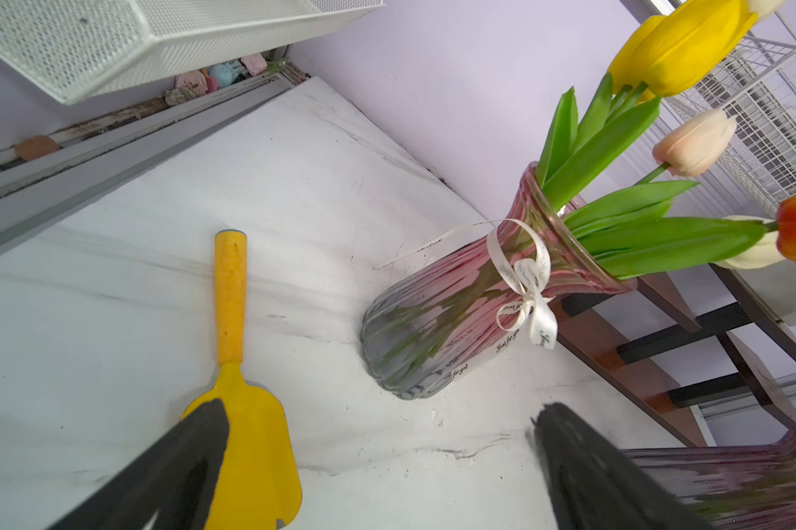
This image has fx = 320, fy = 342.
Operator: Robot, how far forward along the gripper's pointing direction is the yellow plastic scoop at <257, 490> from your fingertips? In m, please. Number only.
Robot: 0.050
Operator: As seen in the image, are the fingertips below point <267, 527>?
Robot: no
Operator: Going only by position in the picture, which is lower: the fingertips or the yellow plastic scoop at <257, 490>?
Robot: the yellow plastic scoop at <257, 490>
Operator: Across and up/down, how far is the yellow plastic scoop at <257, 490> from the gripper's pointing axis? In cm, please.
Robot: left: 8.0; down: 13.3
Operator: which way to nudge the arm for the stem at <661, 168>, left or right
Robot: right
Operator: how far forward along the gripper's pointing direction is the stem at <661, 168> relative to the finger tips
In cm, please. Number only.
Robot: 17.2
